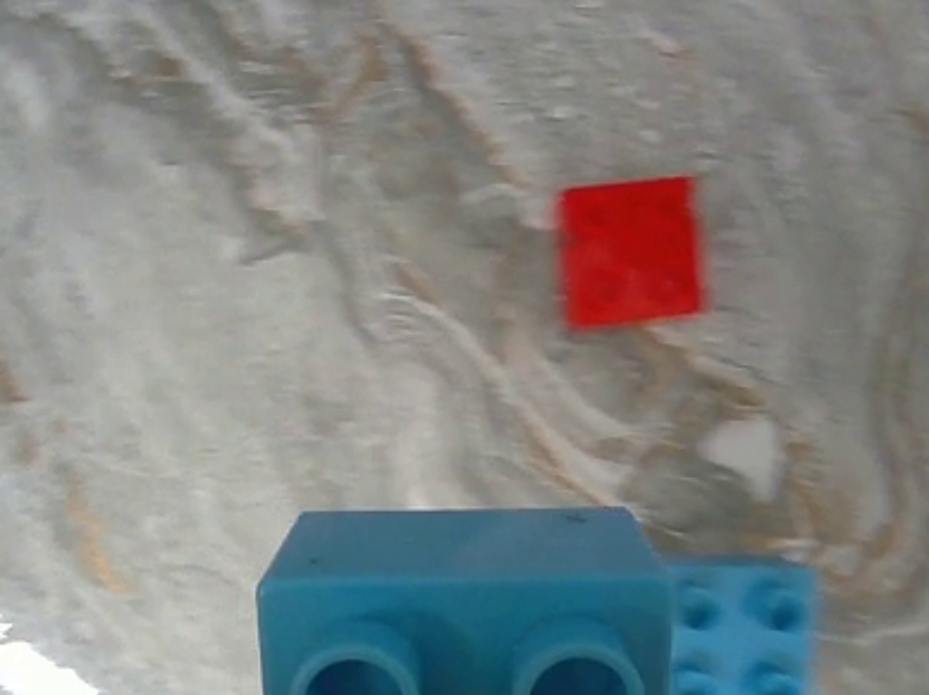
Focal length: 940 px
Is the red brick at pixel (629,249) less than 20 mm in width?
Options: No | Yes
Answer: No
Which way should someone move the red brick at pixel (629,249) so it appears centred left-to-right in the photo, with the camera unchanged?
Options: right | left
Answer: left
